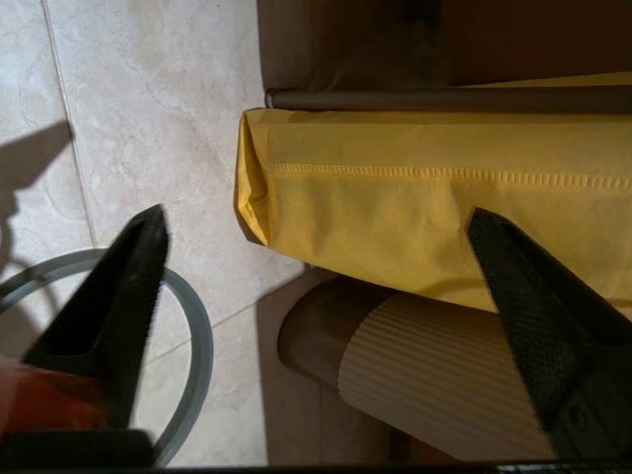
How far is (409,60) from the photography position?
59.1 cm

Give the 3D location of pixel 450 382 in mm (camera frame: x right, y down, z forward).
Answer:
(139, 152, 452)

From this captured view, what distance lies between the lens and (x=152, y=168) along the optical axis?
387mm

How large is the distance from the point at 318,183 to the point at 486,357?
0.255m

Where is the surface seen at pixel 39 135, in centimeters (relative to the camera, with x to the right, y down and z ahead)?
(-20.9, -7.7, 30.7)

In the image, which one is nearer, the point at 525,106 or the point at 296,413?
the point at 525,106

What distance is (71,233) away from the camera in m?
0.337

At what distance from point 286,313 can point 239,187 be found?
0.202m

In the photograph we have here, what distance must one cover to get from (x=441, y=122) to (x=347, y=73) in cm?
21.9

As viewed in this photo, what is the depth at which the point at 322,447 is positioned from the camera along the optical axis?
735mm

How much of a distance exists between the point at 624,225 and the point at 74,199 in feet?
1.336

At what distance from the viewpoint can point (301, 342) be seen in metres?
0.556

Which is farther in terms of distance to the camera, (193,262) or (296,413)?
(296,413)

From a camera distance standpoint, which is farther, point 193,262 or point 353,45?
point 353,45

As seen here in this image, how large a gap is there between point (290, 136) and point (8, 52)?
23.5cm

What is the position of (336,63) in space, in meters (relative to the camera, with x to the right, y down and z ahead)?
(0.024, -0.222, 0.545)

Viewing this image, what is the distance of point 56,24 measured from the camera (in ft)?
0.997

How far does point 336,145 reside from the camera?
392 mm

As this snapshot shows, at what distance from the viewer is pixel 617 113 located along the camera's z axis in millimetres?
301

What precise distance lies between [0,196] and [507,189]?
0.371 metres

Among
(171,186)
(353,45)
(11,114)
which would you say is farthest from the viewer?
(353,45)

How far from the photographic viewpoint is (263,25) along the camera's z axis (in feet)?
1.524

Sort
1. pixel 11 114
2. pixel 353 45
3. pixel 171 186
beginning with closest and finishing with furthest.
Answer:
pixel 11 114, pixel 171 186, pixel 353 45
